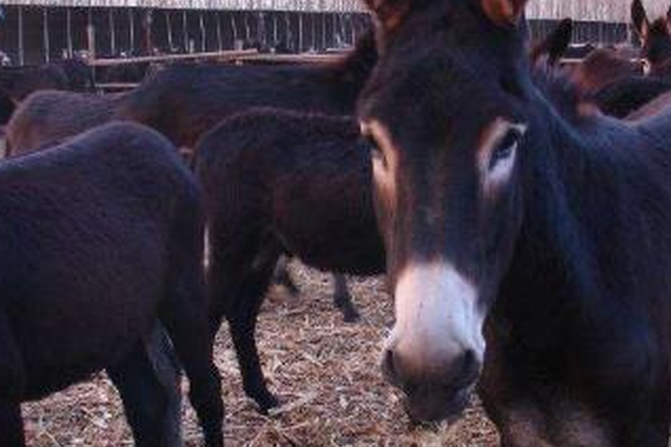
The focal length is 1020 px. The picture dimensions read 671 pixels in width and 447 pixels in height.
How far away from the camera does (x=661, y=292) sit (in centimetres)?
248

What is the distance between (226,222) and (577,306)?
3834 millimetres

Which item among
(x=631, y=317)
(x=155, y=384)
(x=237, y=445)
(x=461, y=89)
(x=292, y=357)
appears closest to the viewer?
(x=461, y=89)

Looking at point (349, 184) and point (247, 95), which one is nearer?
point (349, 184)

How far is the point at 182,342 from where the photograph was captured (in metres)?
4.56

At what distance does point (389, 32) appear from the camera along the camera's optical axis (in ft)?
7.22

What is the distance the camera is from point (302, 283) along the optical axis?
9.27 m

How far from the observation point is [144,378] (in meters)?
4.51

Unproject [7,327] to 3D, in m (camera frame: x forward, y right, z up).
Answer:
(3.35, -1.08, -0.35)

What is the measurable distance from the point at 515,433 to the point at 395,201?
904 millimetres

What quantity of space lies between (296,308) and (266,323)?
1.61 ft

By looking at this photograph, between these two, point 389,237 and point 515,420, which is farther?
point 515,420

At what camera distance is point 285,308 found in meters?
8.42

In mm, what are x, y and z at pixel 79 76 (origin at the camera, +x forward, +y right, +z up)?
(23670, -5915, 3375)

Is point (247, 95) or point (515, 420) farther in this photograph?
point (247, 95)

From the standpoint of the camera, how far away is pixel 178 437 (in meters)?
4.87

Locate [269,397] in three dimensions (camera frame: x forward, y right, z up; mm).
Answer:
(6004, -394, -1033)

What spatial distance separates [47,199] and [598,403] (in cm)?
236

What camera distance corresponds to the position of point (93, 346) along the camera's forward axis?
3778 mm

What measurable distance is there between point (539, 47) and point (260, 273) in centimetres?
344

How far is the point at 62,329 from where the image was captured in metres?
3.63

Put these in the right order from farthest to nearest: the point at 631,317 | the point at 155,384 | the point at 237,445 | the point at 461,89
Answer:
1. the point at 237,445
2. the point at 155,384
3. the point at 631,317
4. the point at 461,89

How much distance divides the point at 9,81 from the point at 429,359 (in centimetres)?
2182
